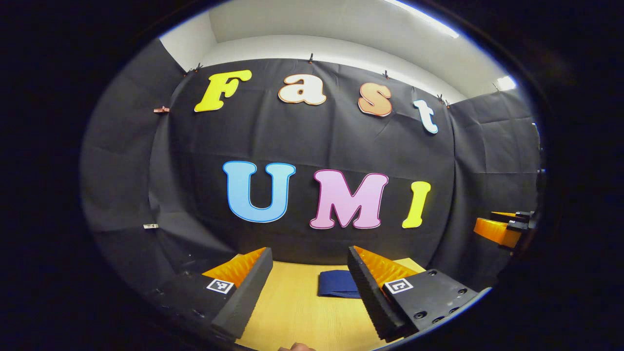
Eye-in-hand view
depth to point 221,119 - 0.68 m.
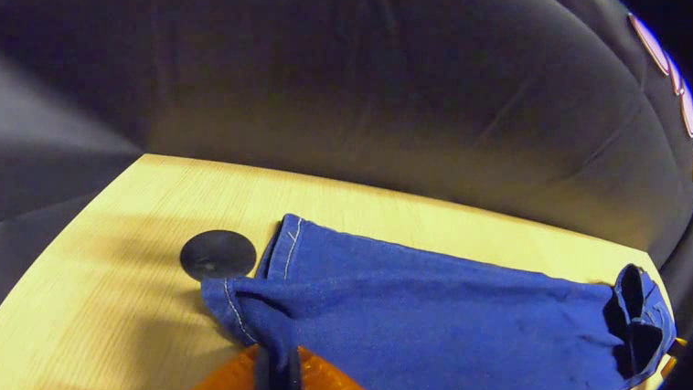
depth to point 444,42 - 0.16 m.
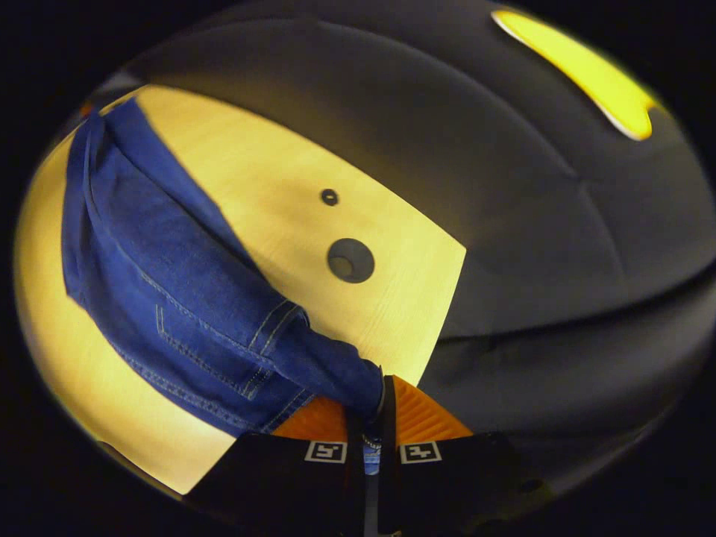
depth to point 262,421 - 0.12 m.
